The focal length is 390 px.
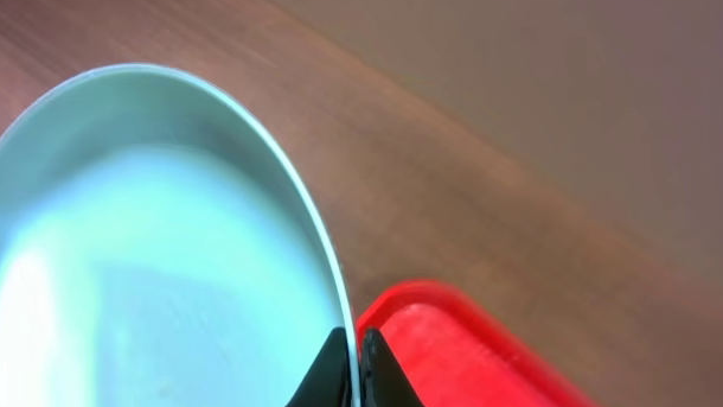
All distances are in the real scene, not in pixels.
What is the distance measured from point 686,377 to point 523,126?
0.859 ft

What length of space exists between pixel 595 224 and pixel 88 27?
1.821ft

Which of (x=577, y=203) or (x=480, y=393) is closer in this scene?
(x=480, y=393)

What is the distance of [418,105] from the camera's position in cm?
44.7

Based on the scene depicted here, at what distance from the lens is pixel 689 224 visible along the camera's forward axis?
0.358 meters

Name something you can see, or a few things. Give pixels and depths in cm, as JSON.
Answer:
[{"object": "plate", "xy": [146, 265], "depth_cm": 13.9}]

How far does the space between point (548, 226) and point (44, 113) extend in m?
0.397

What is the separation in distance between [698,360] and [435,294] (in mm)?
256

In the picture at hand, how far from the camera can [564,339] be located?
0.315 meters

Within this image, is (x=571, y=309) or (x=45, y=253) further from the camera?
(x=571, y=309)

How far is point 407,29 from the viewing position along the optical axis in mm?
419

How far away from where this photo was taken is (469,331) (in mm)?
288

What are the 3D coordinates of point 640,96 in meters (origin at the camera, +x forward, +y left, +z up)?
(0.324, -0.234, 0.090)

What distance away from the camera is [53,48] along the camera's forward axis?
345 mm

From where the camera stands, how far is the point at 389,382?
0.214 ft

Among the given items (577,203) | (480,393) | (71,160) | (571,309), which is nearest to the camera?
(71,160)

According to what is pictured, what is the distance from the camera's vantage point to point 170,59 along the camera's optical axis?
0.379m

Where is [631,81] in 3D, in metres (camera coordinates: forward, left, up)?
(0.322, -0.225, 0.102)
